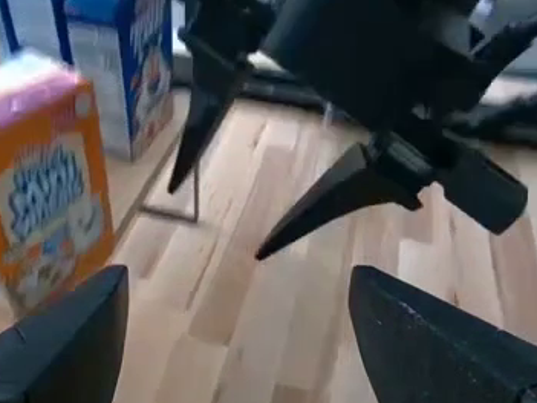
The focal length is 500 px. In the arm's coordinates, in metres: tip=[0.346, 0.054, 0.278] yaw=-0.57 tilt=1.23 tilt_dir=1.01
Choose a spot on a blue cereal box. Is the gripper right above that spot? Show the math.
Blue cereal box: at (117, 8)
Where the gripper would land: below the picture
Offset right in the picture ≈ -0.060 m
Offset up in the picture ≈ 0.223 m
Picture right, in the arm's axes = (cos(yaw), sin(yaw)) = (cos(-0.57), sin(-0.57)) = (0.842, -0.540)
Picture up, in the arm's axes = (-sin(yaw), cos(yaw)) = (0.540, 0.842)
Move = offset right × picture right + offset up × picture up = -0.060 × (0.842, -0.540) + 0.223 × (0.540, 0.842) = (0.070, 0.220) m
Target = tip + move = (0.346, 0.054) + (0.070, 0.220) = (0.416, 0.274) m
Distance to move = √(0.070² + 0.220²) = 0.231 m
Lined up (within 0.02 m)? 0.231 ≥ 0.02, so no
